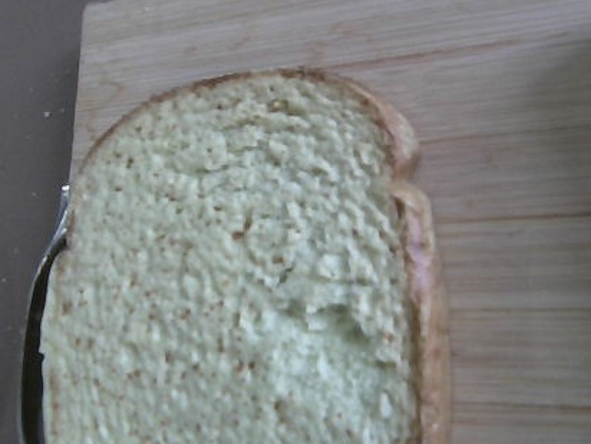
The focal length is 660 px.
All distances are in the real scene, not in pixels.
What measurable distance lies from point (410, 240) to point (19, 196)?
16.5 cm

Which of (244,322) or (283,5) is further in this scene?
(283,5)

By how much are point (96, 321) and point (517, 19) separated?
0.467 feet

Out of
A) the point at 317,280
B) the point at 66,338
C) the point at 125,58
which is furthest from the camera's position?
the point at 125,58

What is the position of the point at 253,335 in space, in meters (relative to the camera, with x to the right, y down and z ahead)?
(-0.011, 0.029, 0.170)

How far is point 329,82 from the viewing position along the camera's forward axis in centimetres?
17.3

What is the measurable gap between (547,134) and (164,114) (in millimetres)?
106

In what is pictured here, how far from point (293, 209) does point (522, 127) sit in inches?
2.51

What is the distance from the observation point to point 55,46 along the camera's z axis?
26.4 centimetres

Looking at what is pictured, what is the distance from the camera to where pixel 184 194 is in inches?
7.31

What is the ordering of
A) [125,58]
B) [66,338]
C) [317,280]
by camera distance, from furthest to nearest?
1. [125,58]
2. [66,338]
3. [317,280]

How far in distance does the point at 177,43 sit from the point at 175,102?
36 millimetres

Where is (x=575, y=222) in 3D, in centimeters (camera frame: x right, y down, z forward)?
(7.0, 0.0, 16.1)

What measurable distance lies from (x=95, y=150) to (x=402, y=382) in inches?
4.44

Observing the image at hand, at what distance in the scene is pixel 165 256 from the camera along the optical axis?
0.185m

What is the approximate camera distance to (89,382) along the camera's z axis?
18.8 centimetres

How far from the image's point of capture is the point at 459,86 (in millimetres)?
178

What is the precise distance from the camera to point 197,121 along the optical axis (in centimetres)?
18.8

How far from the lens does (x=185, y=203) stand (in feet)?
0.606

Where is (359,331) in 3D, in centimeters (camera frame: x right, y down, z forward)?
(1.5, 2.6, 15.9)

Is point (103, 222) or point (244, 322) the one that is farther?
point (103, 222)

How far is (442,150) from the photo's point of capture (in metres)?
0.177
